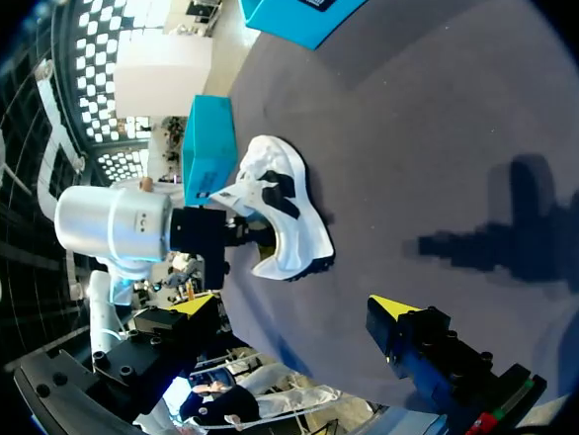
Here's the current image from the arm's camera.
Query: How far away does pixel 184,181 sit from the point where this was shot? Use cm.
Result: 85.9cm
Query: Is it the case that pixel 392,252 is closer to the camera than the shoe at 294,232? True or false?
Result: true
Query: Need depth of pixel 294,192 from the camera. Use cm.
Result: 33.6cm
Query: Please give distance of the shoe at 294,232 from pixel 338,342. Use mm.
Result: 218mm
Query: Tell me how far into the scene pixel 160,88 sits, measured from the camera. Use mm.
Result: 4009mm
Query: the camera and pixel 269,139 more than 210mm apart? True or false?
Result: true
